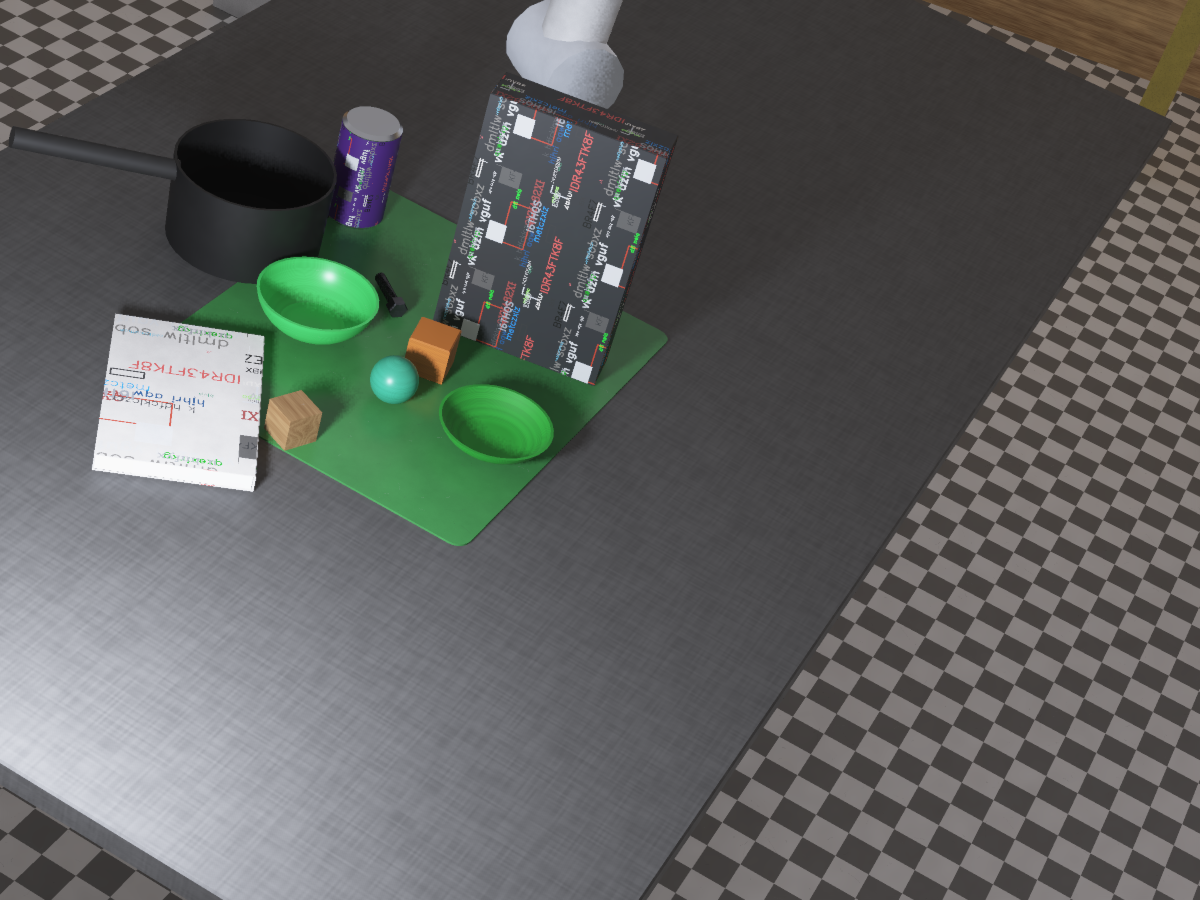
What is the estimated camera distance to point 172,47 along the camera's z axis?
4.363m

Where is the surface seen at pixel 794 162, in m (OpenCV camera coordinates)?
(0.247, -0.365, 2.747)

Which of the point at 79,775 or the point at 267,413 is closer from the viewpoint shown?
the point at 79,775

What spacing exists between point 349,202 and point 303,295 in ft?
0.514

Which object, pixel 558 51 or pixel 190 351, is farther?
pixel 558 51

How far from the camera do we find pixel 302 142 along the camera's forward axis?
232.3cm

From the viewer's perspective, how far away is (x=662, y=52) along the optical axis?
2.884m

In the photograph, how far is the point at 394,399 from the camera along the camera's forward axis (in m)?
2.140

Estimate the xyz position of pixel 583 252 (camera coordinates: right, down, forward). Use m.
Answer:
(-0.017, -0.199, 2.180)

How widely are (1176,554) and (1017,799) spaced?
794 millimetres

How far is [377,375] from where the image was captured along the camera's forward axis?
84.06 inches

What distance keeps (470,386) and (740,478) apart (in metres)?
0.293

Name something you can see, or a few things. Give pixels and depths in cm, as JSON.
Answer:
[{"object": "block", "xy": [292, 420], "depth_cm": 204.7}]

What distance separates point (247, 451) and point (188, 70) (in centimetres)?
71.0

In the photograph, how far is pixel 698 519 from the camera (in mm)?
2148

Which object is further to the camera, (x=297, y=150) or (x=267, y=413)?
(x=297, y=150)

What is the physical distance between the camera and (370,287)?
2235 millimetres

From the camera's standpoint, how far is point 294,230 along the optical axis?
7.322ft
